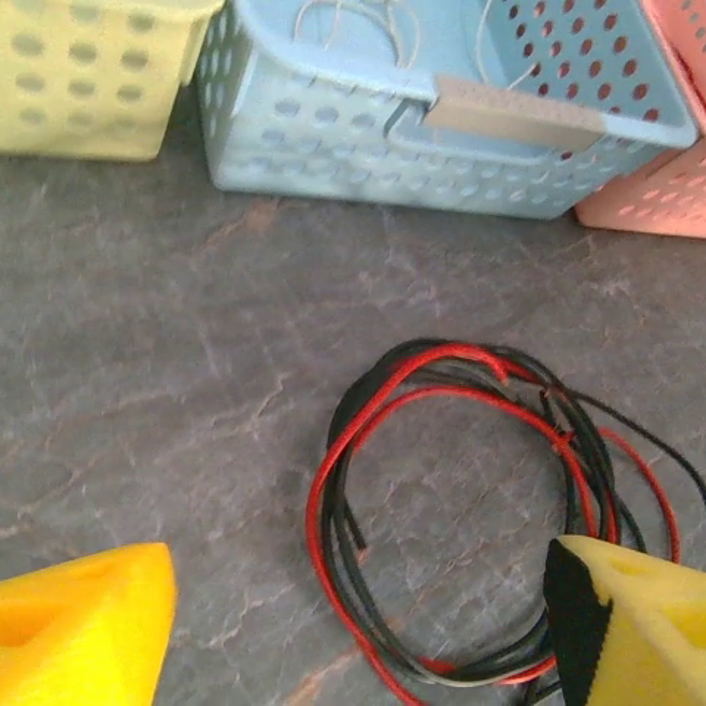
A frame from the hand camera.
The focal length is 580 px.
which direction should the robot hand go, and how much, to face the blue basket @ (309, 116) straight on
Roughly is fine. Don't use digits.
eighteen millimetres left / fifty-nine millimetres up
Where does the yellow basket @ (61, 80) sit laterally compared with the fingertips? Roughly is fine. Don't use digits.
ninety-three millimetres left
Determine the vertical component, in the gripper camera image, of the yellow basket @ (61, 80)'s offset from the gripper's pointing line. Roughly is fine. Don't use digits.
seventy-one millimetres up
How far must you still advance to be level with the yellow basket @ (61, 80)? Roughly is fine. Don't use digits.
one hundred twenty-seven millimetres
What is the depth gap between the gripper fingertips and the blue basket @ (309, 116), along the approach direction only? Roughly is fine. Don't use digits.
one hundred forty-seven millimetres
